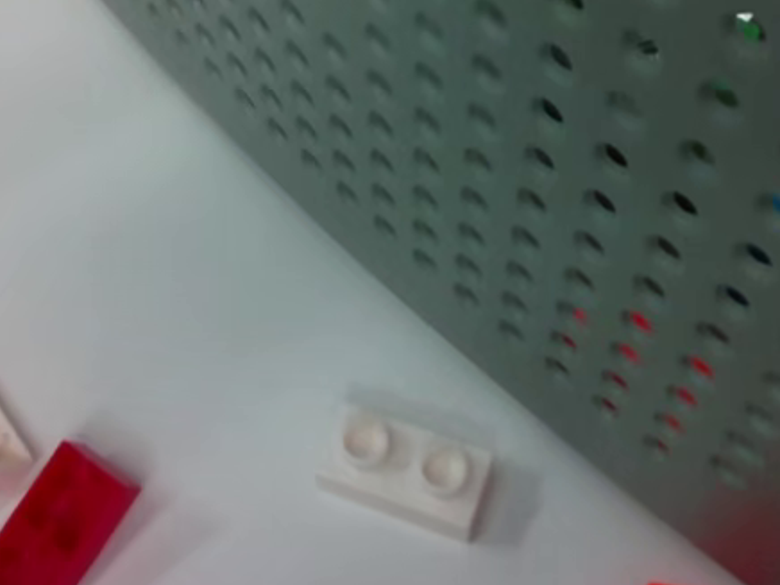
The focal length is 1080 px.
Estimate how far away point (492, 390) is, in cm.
21.9
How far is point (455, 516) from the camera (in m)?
0.20
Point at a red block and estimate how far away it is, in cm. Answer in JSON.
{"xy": [77, 501], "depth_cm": 19.7}
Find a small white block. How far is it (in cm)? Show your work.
Location: (423, 478)
Edge pixels: (333, 446), (481, 498)
Size in the image = sqrt((481 - 333)**2 + (498 - 446)**2) = 157 px
Real size ~ 3.0 cm
Depth = focal length * real size / size in the image = 1080 * 3.0 / 157 = 20.6 cm
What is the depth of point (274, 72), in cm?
19.4
